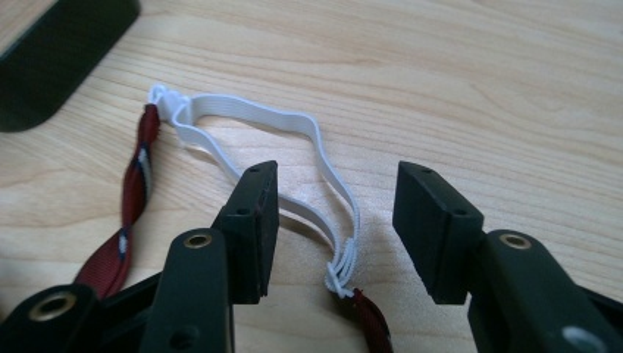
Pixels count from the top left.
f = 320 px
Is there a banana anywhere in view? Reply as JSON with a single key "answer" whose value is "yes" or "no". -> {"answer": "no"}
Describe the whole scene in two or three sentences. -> A white elastic band lies in a loop on a light wood-grain surface, with dark red patterned fabric attached at both ends. Two black gripper fingers reach in from the bottom of the view, and part of a dark object is visible in the top left corner.
distance from camera to the white elastic strap located at column 332, row 174? Tell me briefly. -> 122 millimetres or so.
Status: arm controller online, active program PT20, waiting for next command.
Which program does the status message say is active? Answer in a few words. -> Program PT20
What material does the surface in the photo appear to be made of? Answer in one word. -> Wood
